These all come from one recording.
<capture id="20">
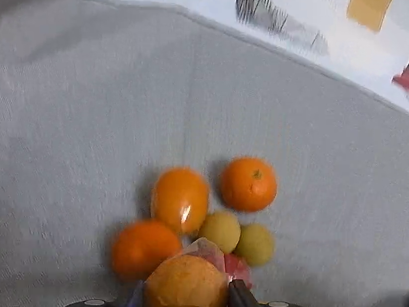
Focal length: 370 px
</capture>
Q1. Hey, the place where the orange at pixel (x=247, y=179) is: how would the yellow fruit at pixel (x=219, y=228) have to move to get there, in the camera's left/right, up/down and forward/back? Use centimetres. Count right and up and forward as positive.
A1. [1.9, 2.9, 2.0]

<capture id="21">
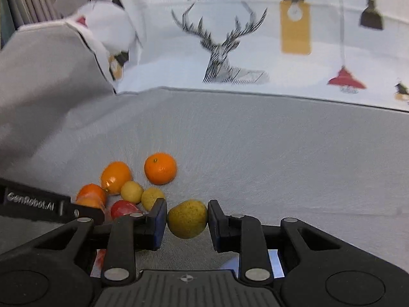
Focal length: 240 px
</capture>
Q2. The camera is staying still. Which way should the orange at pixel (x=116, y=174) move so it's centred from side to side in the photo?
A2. right

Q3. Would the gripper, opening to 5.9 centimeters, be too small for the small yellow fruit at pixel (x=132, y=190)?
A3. no

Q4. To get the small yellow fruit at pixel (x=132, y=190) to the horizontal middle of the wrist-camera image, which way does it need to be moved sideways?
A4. right

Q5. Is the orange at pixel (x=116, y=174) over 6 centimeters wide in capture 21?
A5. no

